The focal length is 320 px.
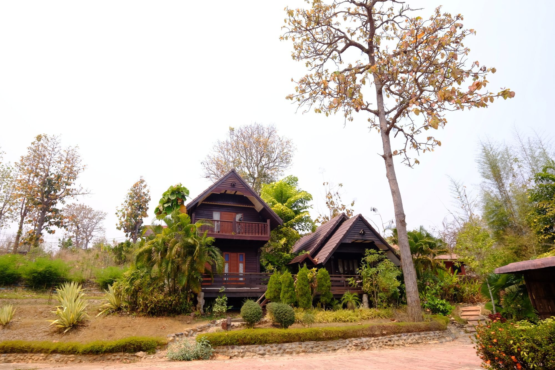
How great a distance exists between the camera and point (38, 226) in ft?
84.4

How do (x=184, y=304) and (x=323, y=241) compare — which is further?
(x=323, y=241)

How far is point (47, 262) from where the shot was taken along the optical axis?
57.4 ft

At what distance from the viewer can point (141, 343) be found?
10664 millimetres

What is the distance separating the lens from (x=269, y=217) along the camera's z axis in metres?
20.2

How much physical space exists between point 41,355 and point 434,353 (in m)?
12.7

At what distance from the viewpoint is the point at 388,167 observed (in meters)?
16.8

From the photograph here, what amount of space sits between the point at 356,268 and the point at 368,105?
10.2 meters

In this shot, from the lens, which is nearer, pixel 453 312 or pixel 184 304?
pixel 184 304

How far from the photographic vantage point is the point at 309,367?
28.6 feet

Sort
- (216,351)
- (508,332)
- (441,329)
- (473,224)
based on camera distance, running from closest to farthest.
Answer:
(508,332) < (216,351) < (441,329) < (473,224)

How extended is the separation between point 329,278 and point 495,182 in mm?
14753

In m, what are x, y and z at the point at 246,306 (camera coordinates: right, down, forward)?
(-1.21, 4.78, 12.75)

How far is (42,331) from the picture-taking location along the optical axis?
1177cm

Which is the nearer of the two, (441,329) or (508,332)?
(508,332)

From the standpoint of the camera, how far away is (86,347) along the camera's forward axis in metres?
10.1

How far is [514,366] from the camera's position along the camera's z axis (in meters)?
6.16

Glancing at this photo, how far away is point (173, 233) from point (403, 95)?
1296 centimetres

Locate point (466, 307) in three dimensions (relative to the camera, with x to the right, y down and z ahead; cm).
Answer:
(1050, 680, 1795)

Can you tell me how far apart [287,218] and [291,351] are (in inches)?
461

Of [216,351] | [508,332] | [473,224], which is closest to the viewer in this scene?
[508,332]

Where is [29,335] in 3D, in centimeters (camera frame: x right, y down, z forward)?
(-871, 529, 1139)

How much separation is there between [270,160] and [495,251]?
1978cm
